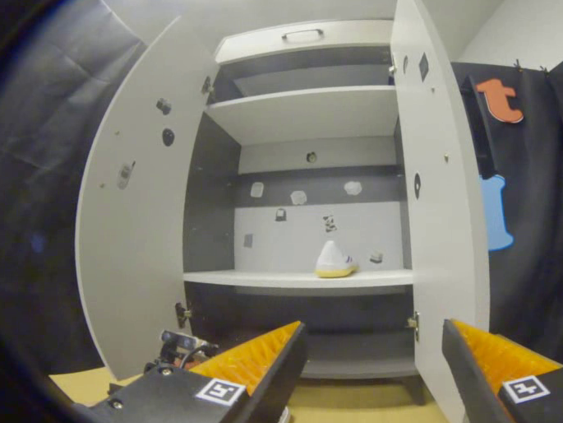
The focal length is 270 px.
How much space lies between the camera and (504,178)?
712 millimetres

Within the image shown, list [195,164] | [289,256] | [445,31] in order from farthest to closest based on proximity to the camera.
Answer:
[445,31]
[289,256]
[195,164]

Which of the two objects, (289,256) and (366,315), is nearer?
(366,315)

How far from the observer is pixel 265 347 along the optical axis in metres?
0.119

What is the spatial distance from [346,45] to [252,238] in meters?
0.700

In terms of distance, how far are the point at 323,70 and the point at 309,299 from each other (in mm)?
757

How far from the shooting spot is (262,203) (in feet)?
2.802

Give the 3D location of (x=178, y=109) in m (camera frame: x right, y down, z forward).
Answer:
(-0.255, -0.252, 0.532)

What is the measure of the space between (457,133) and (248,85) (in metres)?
0.774

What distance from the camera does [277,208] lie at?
840mm

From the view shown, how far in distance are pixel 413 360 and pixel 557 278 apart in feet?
2.875

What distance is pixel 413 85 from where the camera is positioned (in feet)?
1.093

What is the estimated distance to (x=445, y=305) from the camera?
229mm

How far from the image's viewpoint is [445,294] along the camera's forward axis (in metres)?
0.231

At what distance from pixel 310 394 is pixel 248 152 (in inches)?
32.18

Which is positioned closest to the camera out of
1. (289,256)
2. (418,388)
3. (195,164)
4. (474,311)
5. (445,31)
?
(474,311)

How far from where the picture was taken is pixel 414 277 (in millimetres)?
384

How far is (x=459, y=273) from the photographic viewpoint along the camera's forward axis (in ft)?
0.634

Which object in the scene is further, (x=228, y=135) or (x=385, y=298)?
(x=228, y=135)

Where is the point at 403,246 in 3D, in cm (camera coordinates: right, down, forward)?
(32.4, 10.9, 64.9)

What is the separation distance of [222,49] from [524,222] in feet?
4.191

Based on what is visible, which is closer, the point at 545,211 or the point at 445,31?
the point at 545,211

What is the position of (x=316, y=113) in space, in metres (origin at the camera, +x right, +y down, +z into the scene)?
(0.081, -0.303, 0.680)
